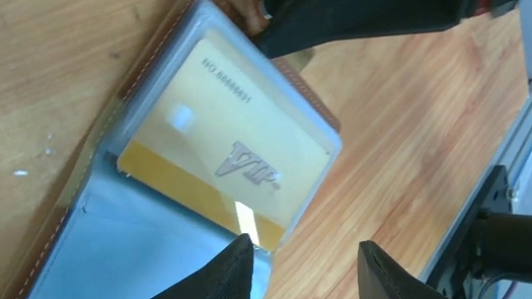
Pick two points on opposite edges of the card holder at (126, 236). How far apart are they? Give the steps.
Actual span ≈ 9.1 cm
Opposite edges: (86, 138), (278, 244)
Span in pixels = √((278 - 86)² + (244 - 138)²) = 219 px
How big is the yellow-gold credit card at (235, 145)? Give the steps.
Actual span ≈ 6.3 cm
Opposite edges: (192, 209), (277, 84)
Span in pixels = √((277 - 192)² + (209 - 84)²) = 151 px
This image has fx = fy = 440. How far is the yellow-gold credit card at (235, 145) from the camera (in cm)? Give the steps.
Depth = focal length × actual span / span in pixels = 440 × 6.3 / 151 = 18.4 cm
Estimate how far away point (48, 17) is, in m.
0.139
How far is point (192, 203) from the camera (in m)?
0.166
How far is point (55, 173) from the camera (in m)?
0.143
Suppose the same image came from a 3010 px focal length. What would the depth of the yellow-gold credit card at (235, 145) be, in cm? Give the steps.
Depth = focal length × actual span / span in pixels = 3010 × 6.3 / 151 = 125.6 cm
